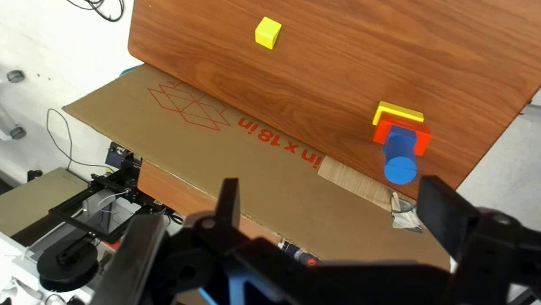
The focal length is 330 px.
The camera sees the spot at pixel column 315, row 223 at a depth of 18.1 in.
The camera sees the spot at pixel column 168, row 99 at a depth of 22.2 in.
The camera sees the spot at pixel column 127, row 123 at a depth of 19.7 in.
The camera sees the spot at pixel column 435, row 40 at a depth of 16.7 in.
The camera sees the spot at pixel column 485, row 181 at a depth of 48.6 in.
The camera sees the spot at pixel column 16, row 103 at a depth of 83.8 in.
